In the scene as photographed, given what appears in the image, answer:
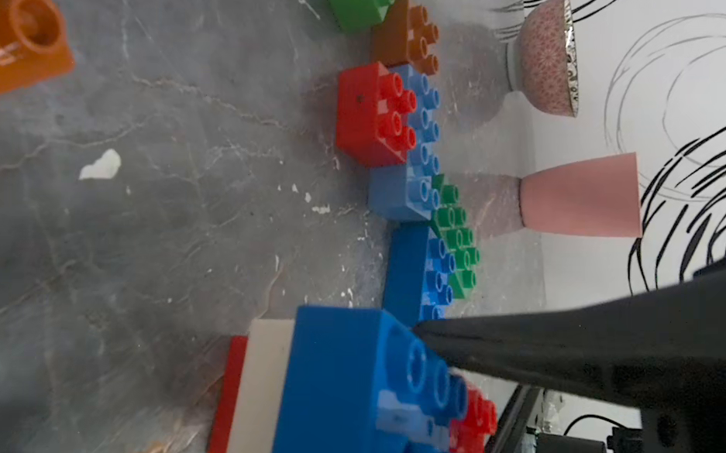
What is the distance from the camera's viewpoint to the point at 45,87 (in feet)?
0.329

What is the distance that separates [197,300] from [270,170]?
5.1 cm

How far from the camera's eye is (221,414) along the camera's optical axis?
0.469 feet

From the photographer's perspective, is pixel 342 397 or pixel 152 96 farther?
pixel 152 96

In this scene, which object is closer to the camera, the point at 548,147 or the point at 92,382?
the point at 92,382

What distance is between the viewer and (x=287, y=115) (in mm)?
181

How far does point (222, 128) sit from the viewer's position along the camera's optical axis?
0.492ft

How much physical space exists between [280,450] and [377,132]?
0.442 ft

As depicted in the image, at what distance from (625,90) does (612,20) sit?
84 mm

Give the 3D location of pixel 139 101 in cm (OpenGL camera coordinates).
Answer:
(-5.6, 2.9, -12.2)

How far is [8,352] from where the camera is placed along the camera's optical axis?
3.63 inches

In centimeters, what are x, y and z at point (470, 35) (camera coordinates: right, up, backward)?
(8.3, 14.4, -42.4)

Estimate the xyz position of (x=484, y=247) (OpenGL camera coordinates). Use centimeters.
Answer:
(9.3, -1.5, -43.0)

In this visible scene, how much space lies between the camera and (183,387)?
13.2 cm

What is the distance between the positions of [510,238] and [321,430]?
0.446m

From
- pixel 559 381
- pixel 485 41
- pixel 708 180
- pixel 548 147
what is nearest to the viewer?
pixel 559 381

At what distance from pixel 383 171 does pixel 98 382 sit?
15.3 centimetres

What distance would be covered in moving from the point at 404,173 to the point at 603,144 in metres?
0.545

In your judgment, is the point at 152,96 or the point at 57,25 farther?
the point at 152,96

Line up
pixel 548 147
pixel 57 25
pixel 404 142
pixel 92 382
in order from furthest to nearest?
pixel 548 147 → pixel 404 142 → pixel 92 382 → pixel 57 25

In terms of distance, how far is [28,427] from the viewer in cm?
9.5

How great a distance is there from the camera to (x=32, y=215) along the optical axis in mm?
97

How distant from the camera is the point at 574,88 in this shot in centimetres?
55.5
